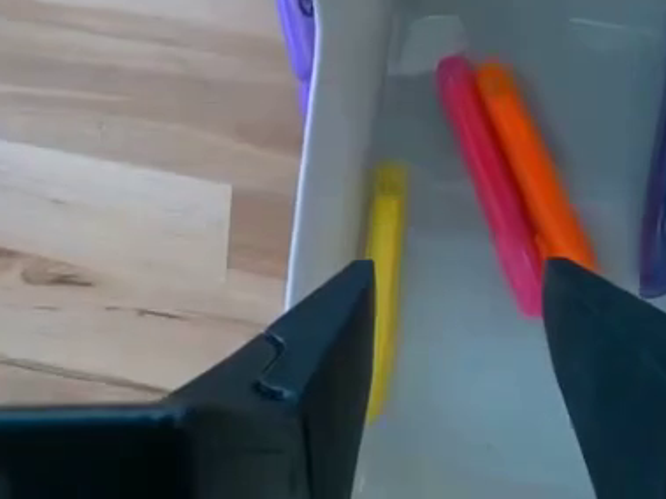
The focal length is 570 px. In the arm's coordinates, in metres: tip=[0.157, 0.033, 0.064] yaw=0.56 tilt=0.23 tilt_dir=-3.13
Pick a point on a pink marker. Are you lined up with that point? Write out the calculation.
Pink marker: at (496, 190)
Where the gripper would land: (491, 186)
Error right in the picture ≈ 0.001 m
Error up in the picture ≈ -0.002 m
Picture right, in the arm's axes = (cos(yaw), sin(yaw)) = (cos(0.56), sin(0.56)) = (0.847, 0.531)
Picture up, in the arm's axes = (-sin(yaw), cos(yaw)) = (-0.531, 0.847)
Move = error right × picture right + error up × picture up = 0.001 × (0.847, 0.531) + (-0.002) × (-0.531, 0.847) = (0.002, -0.001) m
Target = tip + move = (0.157, 0.033) + (0.002, -0.001) = (0.159, 0.032) m
Distance to move = √(0.002² + (-0.001)²) = 0.002 m
Lined up (within 0.02 m)? 0.002 < 0.02, so yes
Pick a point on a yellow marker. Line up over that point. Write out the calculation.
Yellow marker: at (390, 176)
Where the gripper would land: (491, 186)
Error right in the picture ≈ -0.034 m
Error up in the picture ≈ 0.001 m
Picture right, in the arm's axes = (cos(yaw), sin(yaw)) = (cos(0.56), sin(0.56)) = (0.847, 0.531)
Picture up, in the arm's axes = (-sin(yaw), cos(yaw)) = (-0.531, 0.847)
Move = error right × picture right + error up × picture up = -0.034 × (0.847, 0.531) + 0.001 × (-0.531, 0.847) = (-0.029, -0.017) m
Target = tip + move = (0.157, 0.033) + (-0.029, -0.017) = (0.128, 0.016) m
Distance to move = √((-0.029)² + (-0.017)²) = 0.034 m
Lined up already (within 0.02 m)? 0.034 ≥ 0.02, so no
